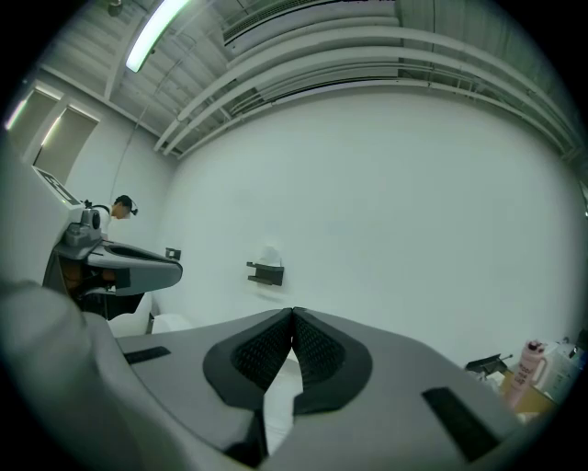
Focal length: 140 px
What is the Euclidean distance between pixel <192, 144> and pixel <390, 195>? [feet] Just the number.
9.1
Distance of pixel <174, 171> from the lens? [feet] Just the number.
5.9
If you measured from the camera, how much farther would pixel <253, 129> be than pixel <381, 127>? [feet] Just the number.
1.5
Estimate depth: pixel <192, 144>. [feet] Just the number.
5.6
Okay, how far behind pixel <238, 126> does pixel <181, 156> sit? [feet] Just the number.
1.6
